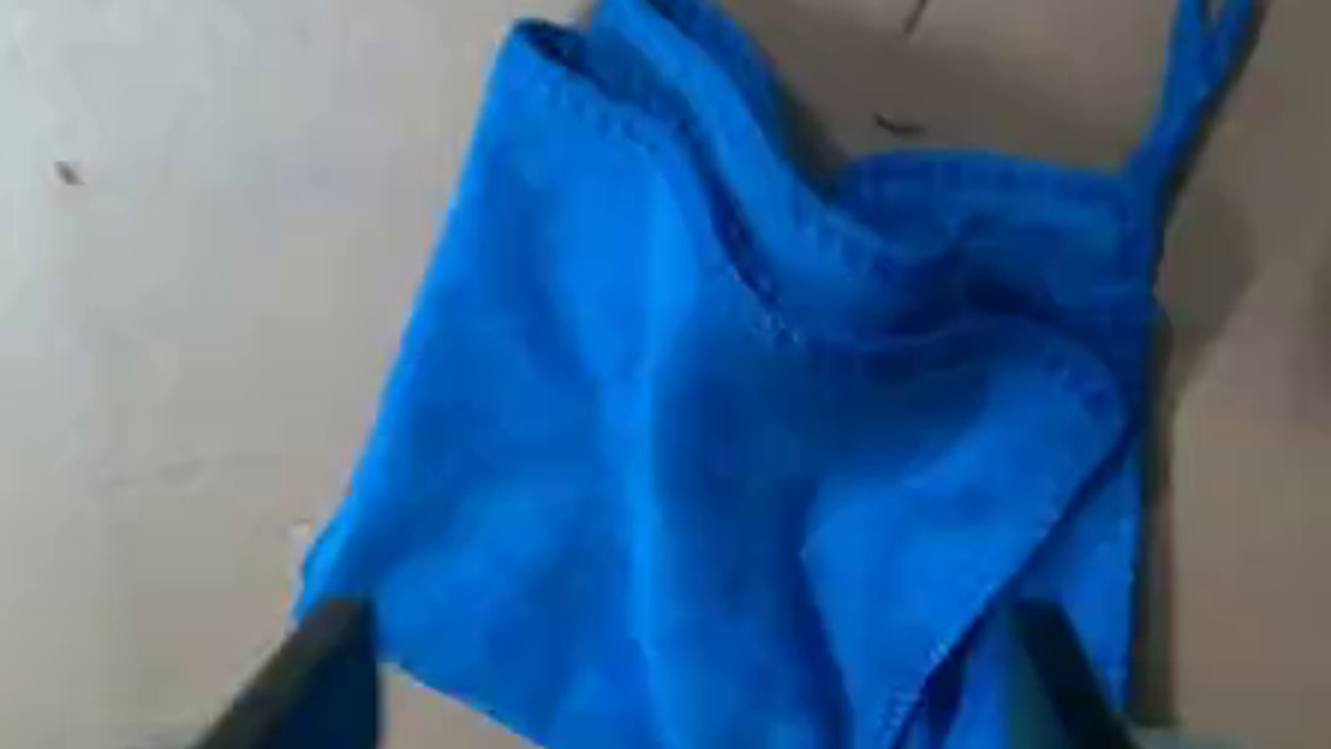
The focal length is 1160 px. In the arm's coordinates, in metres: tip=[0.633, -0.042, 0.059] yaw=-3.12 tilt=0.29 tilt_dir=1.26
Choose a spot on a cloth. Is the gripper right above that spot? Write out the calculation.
Cloth: at (735, 431)
Going straight down, the gripper lands at: (731, 459)
Error right in the picture: about 0.000 m
Error up in the picture: about 0.006 m
Picture right, in the arm's axes = (cos(yaw), sin(yaw)) = (cos(-3.12), sin(-3.12)) = (-1.000, -0.022)
Picture up, in the arm's axes = (-sin(yaw), cos(yaw)) = (0.022, -1.000)
Move = error right * picture right + error up * picture up = 0.000 * (-1.000, -0.022) + 0.006 * (0.022, -1.000) = (0.000, -0.006) m
New position = tip + move = (0.633, -0.042) + (0.000, -0.006) = (0.633, -0.048) m
Length of the move = sqrt(0.000^2 + (-0.006)^2) = 0.006 m
Lined up (within 0.02 m)? 0.006 < 0.02, so yes
